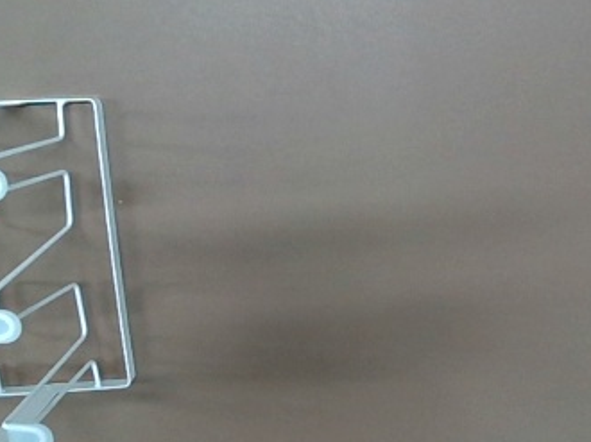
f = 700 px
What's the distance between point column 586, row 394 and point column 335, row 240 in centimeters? 24.5 cm.
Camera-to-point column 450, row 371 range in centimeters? 55.6 cm.
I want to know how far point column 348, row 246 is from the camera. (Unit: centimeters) 53.7 cm.
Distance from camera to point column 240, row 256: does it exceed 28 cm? Yep.
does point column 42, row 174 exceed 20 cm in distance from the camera Yep.
